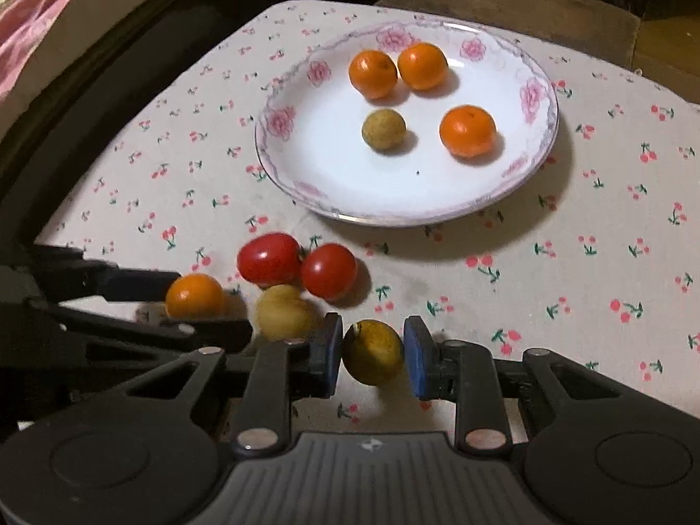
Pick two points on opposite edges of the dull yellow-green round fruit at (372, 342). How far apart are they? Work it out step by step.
Real size ≈ 2.5 cm
Endpoints: (372, 319), (372, 386)
Size in the image = 386 - 319 = 67 px
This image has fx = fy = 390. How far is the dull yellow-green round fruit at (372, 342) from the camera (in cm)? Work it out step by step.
Depth = focal length × real size / size in the image = 390 × 2.5 / 67 = 14.6 cm
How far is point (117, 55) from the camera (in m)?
0.317
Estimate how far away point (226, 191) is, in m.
0.256
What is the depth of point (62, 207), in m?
0.289
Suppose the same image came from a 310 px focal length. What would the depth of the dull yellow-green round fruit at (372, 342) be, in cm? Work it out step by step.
Depth = focal length × real size / size in the image = 310 × 2.5 / 67 = 11.6 cm
